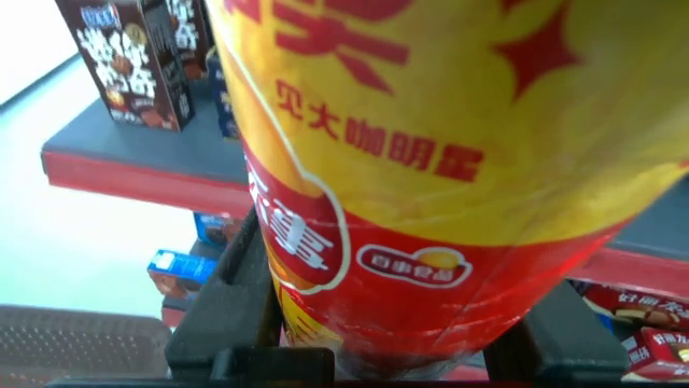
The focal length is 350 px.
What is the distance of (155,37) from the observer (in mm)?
334

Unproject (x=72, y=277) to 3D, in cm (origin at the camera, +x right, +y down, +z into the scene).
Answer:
(-92.0, 26.5, 118.9)

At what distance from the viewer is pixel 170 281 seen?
2.234 feet

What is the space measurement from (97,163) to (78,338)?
17.4 cm

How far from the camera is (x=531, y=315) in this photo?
0.075 meters

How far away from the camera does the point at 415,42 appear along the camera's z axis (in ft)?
0.108

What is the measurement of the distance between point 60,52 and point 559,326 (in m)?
2.476

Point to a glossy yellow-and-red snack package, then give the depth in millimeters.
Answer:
[431,162], 39 millimeters

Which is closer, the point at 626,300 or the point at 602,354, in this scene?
the point at 602,354

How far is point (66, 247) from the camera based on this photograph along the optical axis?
1.267 m

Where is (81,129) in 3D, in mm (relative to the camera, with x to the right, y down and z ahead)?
(-301, -78, 402)

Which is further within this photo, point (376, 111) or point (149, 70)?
point (149, 70)

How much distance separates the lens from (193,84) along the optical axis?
0.470 metres

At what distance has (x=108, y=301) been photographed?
3.882ft

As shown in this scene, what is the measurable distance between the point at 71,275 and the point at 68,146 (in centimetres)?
107.2

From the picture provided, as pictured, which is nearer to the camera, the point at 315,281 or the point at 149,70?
the point at 315,281

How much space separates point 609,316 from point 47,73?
2.414m

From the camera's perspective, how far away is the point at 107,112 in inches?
16.64
